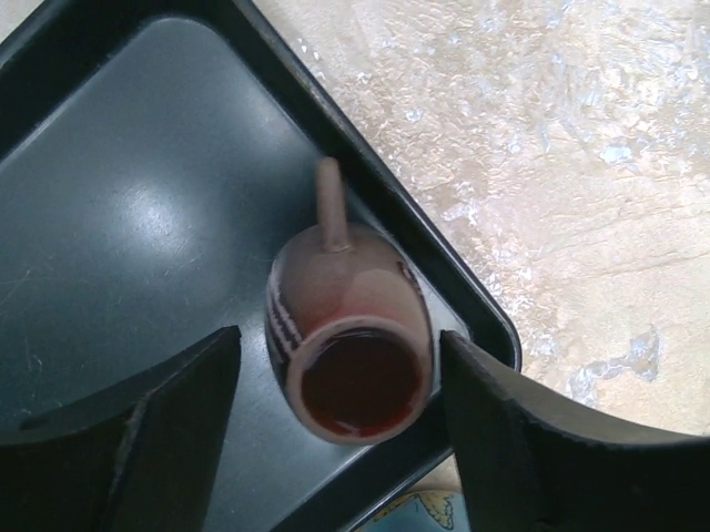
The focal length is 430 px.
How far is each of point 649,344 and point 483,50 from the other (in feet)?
0.58

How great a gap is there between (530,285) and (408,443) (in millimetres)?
101

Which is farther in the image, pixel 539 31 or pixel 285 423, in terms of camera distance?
pixel 285 423

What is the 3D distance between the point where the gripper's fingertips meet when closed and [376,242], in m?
0.04

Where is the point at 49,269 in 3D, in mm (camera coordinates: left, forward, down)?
(136, 186, 0)

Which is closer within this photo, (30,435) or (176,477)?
(30,435)

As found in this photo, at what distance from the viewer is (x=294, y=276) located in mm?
139

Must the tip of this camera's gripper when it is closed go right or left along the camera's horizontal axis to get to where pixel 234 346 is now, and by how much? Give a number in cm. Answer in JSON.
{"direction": "left", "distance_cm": 3.4}

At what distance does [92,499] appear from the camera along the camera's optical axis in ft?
0.22

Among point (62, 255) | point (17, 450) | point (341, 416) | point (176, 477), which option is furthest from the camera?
point (62, 255)

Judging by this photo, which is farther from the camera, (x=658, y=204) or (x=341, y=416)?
(x=658, y=204)

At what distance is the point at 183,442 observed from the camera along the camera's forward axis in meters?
0.10

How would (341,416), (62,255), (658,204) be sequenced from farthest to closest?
1. (658,204)
2. (62,255)
3. (341,416)

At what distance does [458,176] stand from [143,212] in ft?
0.46

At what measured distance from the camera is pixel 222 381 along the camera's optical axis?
130mm

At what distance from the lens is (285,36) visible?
0.576 feet

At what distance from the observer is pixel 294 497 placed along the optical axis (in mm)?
228

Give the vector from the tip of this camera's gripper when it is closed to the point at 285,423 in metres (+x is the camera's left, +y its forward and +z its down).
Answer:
(0.031, 0.070, 0.054)

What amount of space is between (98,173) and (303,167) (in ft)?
0.28

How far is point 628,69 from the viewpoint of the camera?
0.639 ft

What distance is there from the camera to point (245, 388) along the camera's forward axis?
21.1cm

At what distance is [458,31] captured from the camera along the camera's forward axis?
18.3cm

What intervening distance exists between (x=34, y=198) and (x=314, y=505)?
0.643ft

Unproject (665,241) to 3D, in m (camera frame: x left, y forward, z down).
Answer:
(-0.155, 0.218, -0.015)

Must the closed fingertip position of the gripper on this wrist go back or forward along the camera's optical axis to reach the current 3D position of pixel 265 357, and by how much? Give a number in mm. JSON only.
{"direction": "forward", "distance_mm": 60}

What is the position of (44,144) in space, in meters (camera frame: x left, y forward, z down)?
(0.129, 0.174, -0.051)

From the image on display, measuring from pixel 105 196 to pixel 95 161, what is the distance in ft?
0.05
